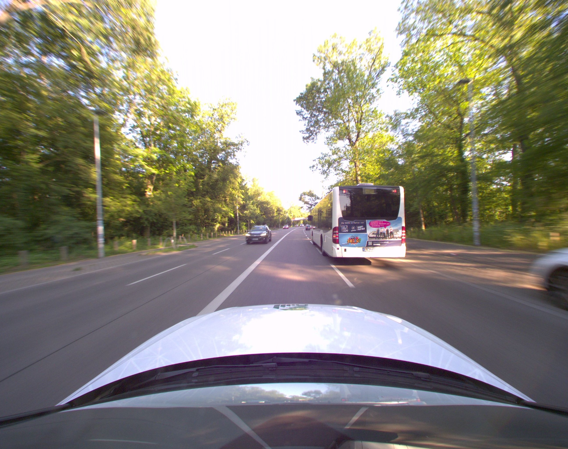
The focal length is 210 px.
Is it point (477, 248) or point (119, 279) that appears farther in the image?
point (477, 248)

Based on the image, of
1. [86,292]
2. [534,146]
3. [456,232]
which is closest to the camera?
[86,292]

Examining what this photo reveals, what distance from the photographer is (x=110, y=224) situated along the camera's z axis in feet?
64.6

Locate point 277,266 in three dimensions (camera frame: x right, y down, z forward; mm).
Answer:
(-382, 1629, 8101)

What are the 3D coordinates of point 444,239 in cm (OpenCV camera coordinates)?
(1020, 104, 1387)

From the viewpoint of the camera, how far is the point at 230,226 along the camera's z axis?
50.1 m

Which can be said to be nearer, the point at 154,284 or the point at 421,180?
the point at 154,284

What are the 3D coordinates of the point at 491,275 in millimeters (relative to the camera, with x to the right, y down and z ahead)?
(5817, 1476, 6073)

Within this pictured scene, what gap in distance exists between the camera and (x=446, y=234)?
1373cm

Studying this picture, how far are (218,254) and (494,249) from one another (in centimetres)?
1376

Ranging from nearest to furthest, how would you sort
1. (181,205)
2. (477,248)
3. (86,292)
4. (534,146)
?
(86,292) < (534,146) < (477,248) < (181,205)

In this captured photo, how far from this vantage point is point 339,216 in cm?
671

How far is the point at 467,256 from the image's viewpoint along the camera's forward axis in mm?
8853

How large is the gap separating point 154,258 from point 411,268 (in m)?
12.5

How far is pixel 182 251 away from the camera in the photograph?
14.6 m

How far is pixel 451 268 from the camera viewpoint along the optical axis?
723 cm

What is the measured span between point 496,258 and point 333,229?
21.8ft

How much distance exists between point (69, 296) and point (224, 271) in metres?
3.89

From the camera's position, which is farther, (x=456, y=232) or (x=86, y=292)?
(x=456, y=232)

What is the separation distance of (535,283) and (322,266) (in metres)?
5.29

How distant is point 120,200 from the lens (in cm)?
1907

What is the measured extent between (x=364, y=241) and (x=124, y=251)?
1706 cm

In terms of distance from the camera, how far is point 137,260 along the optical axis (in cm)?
1129
